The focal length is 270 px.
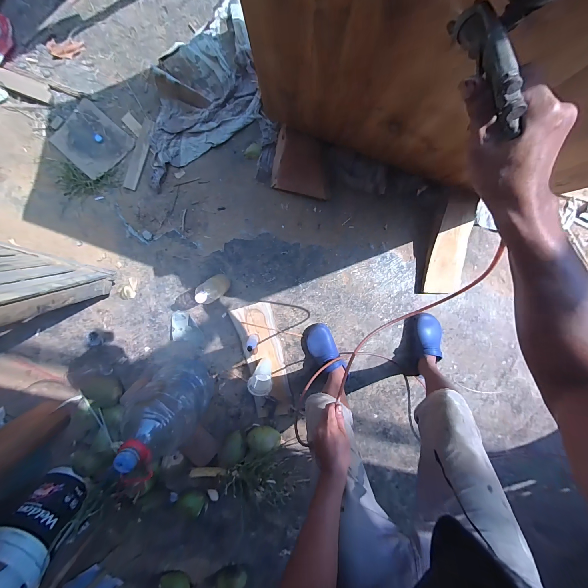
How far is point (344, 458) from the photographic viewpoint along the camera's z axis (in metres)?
0.565

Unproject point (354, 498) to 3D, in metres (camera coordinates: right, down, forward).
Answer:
(0.122, 0.415, 0.539)

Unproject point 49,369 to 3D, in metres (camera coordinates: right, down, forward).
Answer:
(-1.079, 0.333, 1.171)

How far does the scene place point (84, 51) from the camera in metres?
0.994

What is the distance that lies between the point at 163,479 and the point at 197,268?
3.466 ft

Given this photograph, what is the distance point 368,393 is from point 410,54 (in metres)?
1.108

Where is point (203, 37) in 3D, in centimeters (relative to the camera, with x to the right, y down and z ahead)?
(-33.2, -93.7, 97.1)

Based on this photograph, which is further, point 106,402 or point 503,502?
point 106,402

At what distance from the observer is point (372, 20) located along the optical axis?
0.482 m

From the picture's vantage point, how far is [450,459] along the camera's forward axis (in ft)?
1.911

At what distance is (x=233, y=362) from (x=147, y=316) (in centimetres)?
40.8

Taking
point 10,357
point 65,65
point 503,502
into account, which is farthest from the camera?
point 10,357

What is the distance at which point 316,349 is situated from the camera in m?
1.062

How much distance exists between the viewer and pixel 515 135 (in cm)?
24.8

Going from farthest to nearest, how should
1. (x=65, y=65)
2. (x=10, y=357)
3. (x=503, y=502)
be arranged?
(x=10, y=357) → (x=65, y=65) → (x=503, y=502)

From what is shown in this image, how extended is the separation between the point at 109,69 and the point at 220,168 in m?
0.532

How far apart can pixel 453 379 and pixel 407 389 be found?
193 mm

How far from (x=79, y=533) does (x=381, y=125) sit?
1937 millimetres

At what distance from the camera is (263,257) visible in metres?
1.058

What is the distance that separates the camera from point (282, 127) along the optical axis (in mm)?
1030

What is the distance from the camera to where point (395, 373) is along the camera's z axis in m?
1.136

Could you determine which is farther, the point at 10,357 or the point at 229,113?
the point at 10,357
